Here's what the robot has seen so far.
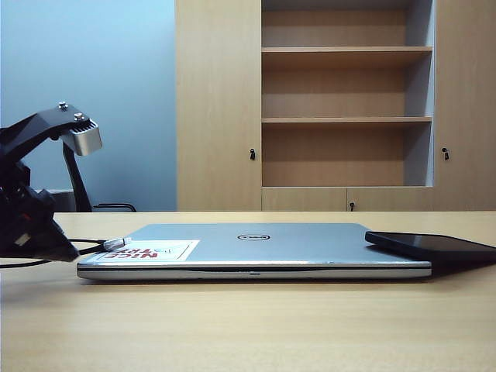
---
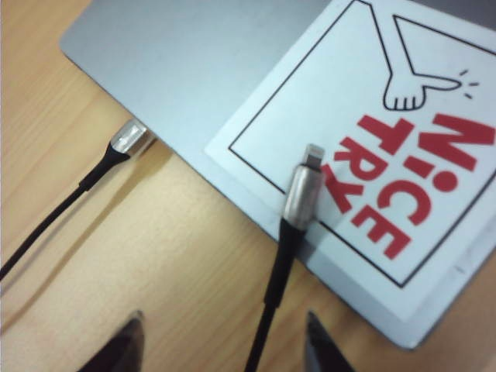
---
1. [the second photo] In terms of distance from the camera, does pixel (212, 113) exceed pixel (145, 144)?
no
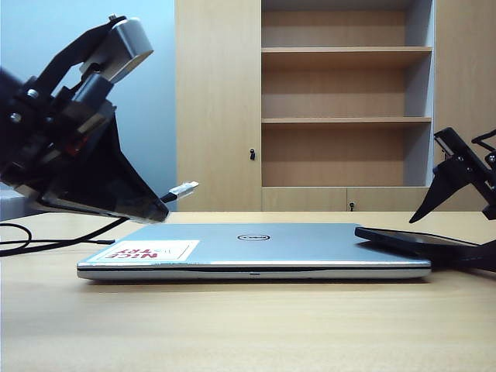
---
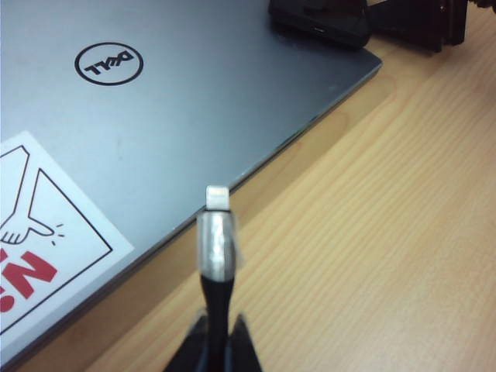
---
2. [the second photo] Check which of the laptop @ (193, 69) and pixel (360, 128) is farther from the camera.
laptop @ (193, 69)
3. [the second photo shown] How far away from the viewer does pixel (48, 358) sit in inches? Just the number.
6.2
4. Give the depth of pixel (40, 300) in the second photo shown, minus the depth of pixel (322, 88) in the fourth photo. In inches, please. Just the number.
-2.9
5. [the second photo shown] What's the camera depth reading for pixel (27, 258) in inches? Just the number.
7.2
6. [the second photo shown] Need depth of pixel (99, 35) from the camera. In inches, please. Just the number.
7.5
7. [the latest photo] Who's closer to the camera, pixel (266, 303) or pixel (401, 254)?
pixel (266, 303)
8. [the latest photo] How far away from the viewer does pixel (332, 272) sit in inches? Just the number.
7.6
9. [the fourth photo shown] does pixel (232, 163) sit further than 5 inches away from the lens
yes
